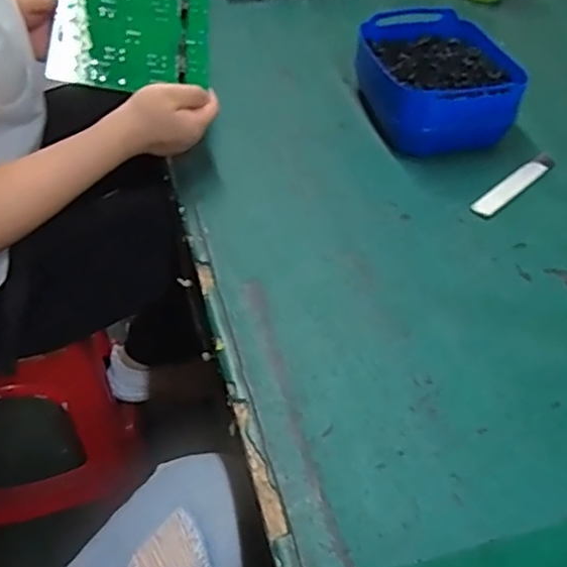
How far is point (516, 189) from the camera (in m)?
0.685
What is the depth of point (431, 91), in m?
0.729
